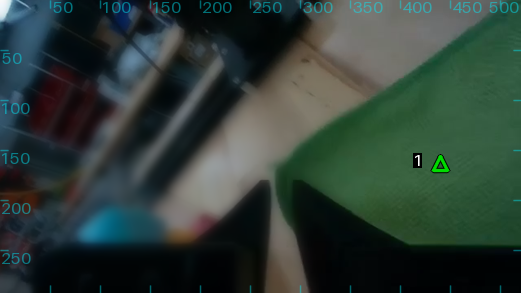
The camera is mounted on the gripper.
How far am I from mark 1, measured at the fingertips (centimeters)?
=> Around 7.9 centimetres.
